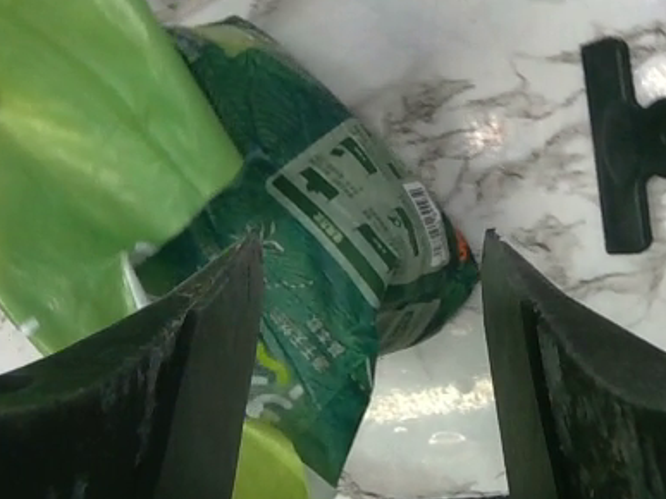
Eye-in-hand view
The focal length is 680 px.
If this photo were rotated 180 degrees, would the black clip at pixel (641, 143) end up left of centre?
A) no
B) yes
Answer: B
From the middle of the image, which direction, left or right, should a sideways sweep go so that it reaches the border having never met the black clip?
A) left
B) right
Answer: A
